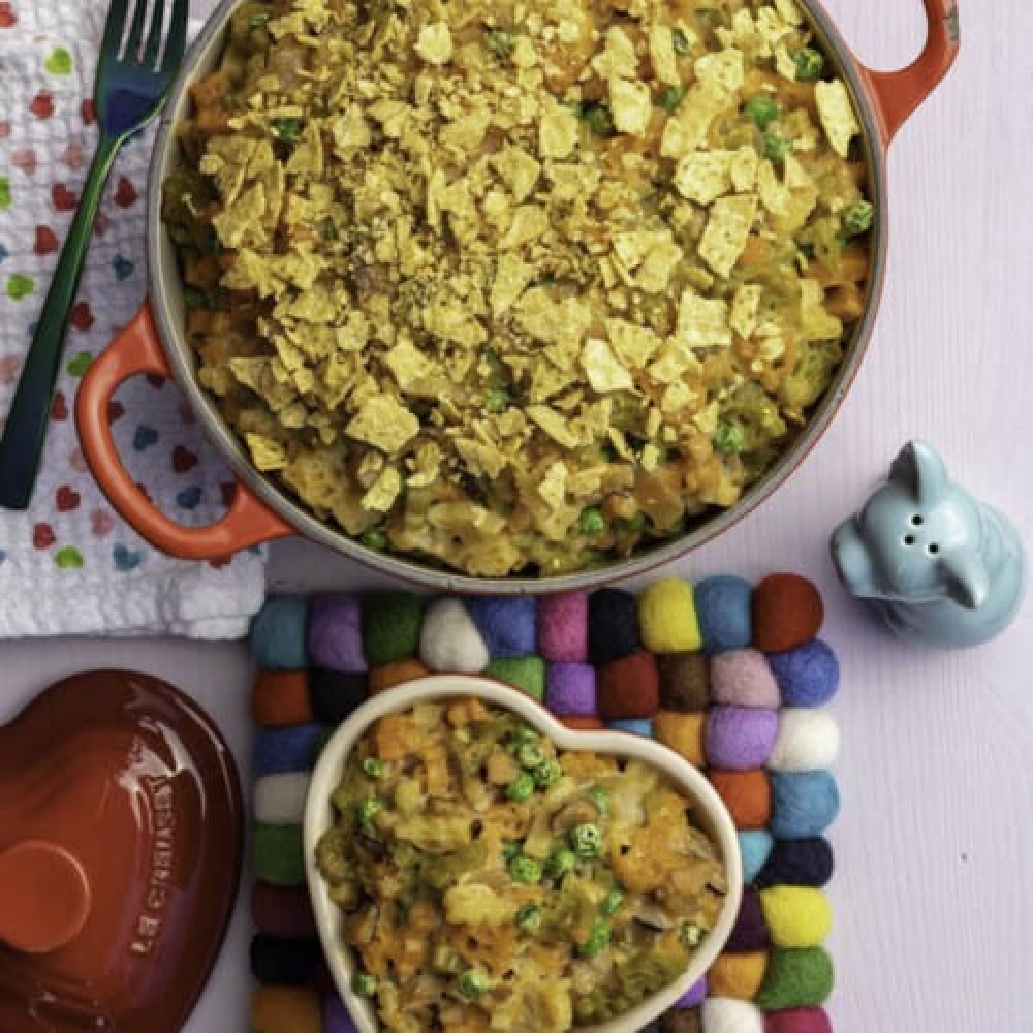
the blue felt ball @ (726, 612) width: 2.3 cm.
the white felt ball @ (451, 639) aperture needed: 2.1 cm.
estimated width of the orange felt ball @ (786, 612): 2.3 cm.
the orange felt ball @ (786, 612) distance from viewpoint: 81.8 cm.
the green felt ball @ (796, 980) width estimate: 2.1 cm.
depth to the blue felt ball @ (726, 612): 82.1 cm.
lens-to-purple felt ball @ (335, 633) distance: 82.3 cm.
